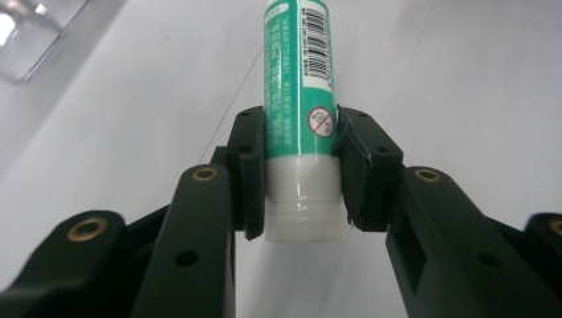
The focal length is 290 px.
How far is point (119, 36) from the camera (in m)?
0.184
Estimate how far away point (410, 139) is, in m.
0.171
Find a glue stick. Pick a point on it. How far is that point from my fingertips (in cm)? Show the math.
Where the fingertips would meet: pixel (293, 146), depth ≈ 10.8 cm
Glue stick: pixel (305, 208), depth ≈ 7.8 cm
Forward = object depth - fingertip depth = 7.8 - 10.8 = -3.0 cm
Right of the fingertips ≈ 0.2 cm
Down from the fingertips ≈ 1.8 cm
Total distance = √(forward² + right² + down²) = √((-3.0)² + 0.2² + 1.8²) = 3.5 cm
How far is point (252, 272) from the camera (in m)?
0.150
